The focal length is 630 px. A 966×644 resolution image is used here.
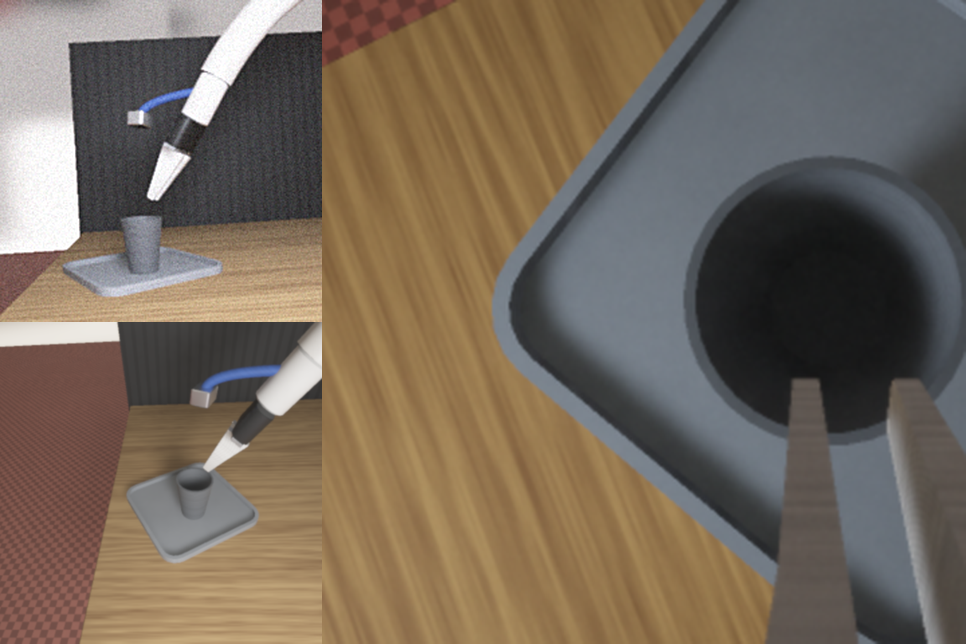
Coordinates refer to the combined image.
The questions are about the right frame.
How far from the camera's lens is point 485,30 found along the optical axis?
11.03 inches

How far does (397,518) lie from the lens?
290 millimetres

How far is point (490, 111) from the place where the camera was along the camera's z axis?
279mm

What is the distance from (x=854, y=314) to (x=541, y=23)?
7.06 inches

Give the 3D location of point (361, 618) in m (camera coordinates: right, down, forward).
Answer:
(-0.110, 0.120, 0.294)

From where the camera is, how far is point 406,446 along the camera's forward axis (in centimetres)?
28.9

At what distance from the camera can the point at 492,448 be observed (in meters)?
0.277

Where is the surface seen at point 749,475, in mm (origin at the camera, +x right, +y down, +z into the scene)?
(43, 59, 243)

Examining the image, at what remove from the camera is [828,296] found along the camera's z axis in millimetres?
230

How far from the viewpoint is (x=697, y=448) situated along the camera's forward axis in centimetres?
24.9

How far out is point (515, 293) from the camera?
265 millimetres
